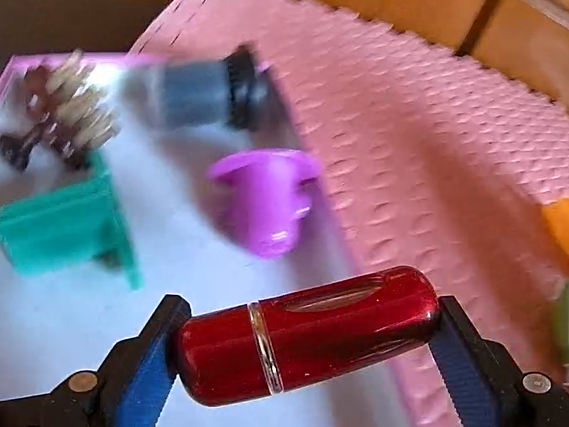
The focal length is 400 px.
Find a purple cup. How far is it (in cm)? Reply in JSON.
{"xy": [269, 203], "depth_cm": 19.5}
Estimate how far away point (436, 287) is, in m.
0.238
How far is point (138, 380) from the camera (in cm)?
7.2
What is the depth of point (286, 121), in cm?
24.8
